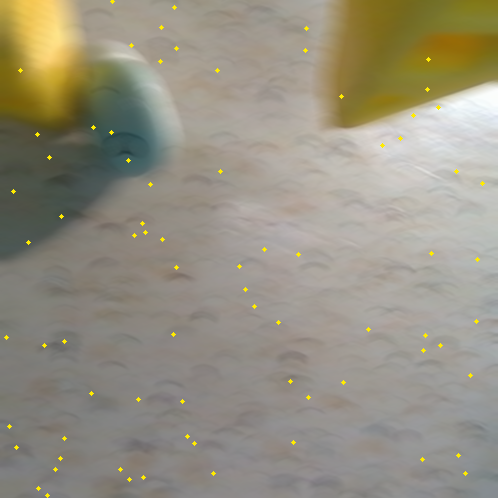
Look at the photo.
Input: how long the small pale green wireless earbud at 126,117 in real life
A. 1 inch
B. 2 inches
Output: A
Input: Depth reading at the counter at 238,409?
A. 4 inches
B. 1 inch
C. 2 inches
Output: A
